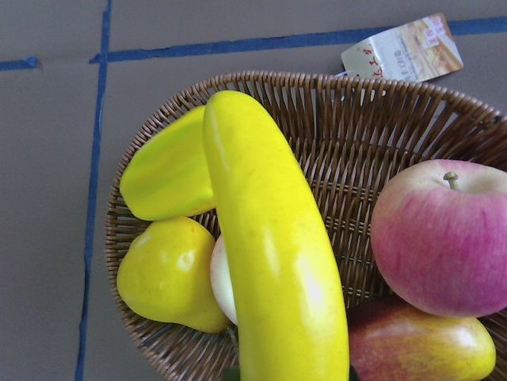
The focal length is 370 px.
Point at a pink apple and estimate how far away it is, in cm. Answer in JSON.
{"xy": [439, 236], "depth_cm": 17.0}
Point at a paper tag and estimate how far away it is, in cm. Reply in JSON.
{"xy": [417, 51], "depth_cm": 25.2}
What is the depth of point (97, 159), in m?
0.352
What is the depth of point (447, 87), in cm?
25.1
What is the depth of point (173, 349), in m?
0.278
